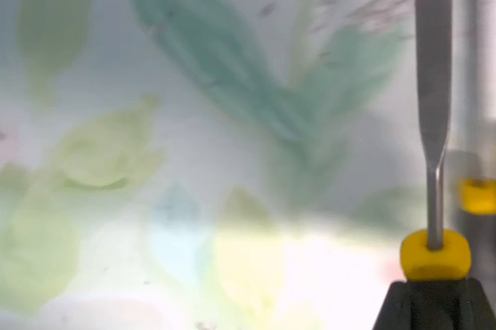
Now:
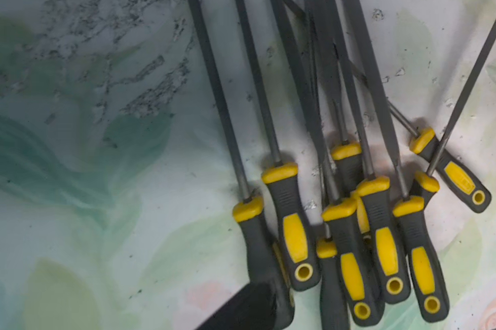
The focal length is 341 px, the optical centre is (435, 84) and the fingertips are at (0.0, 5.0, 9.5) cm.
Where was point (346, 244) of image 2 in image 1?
out of view
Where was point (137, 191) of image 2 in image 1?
[347, 130]
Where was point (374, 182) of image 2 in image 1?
out of view
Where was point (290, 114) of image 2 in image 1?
out of view
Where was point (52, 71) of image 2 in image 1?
out of view
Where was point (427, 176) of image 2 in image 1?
out of view
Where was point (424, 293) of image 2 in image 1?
out of view
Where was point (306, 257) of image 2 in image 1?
out of view
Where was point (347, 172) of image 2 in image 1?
out of view
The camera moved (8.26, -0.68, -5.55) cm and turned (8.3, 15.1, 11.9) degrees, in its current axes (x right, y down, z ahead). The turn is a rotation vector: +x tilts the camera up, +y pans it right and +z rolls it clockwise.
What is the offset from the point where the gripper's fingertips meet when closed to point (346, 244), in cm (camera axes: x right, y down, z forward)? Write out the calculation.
In image 1: out of view, so can't triangulate
Depth by eye: about 16.9 cm
Right of the camera: about -4.4 cm
Down from the camera: about 7.4 cm
From the fingertips = (right, down, depth) - fingertips = (-4.4, 7.4, 16.9) - (0.0, 5.0, 9.5) = (-4.4, 2.4, 7.4) cm
Would the fingertips close on that exact spot? no
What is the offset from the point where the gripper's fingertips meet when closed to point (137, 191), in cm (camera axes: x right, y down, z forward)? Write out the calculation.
In image 1: (347, 130)
Lens distortion: small
Corrected for the turn = (347, 130) rotated by (-8.3, -15.1, -11.9) degrees = (256, 220)
Disparity in x = 256 - 137 = 119 px
Pixels from centre = 256 - 435 = -179 px
Depth = (focal length * move right - pixels from centre * move ahead) / disparity = (341 * 8.26 - (-179) * (-5.55)) / 119 = (2816.66 - 993.45) / 119 = 1823.21 / 119 = 15.3 cm
Right of the camera: about -13.4 cm
Down from the camera: about 4.5 cm
From the fingertips = (right, down, depth) - fingertips = (-13.4, 4.5, 15.3) - (0.0, 5.0, 9.5) = (-13.4, -0.5, 5.8) cm
Would the fingertips close on that exact spot? no
